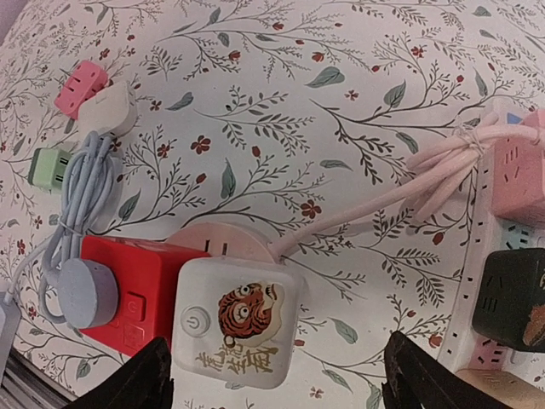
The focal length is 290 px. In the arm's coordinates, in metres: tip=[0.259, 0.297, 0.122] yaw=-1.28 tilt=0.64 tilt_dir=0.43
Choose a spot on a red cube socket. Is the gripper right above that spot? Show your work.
Red cube socket: at (145, 266)
Where the gripper would land: (282, 337)
Offset right in the picture: about -0.066 m
Offset up in the picture: about 0.031 m
Picture right, in the arm's axes = (cos(yaw), sin(yaw)) = (cos(-1.28), sin(-1.28)) = (0.287, -0.958)
Picture up, in the arm's axes = (-sin(yaw), cos(yaw)) = (0.958, 0.287)
Move = offset right * picture right + offset up * picture up = -0.066 * (0.287, -0.958) + 0.031 * (0.958, 0.287) = (0.011, 0.072) m
Goal = tip + move = (0.259, 0.297) + (0.011, 0.072) = (0.270, 0.369) m
Length of the move = sqrt(0.011^2 + 0.072^2) = 0.073 m
Lined up (within 0.02 m)? 0.073 >= 0.02, so no
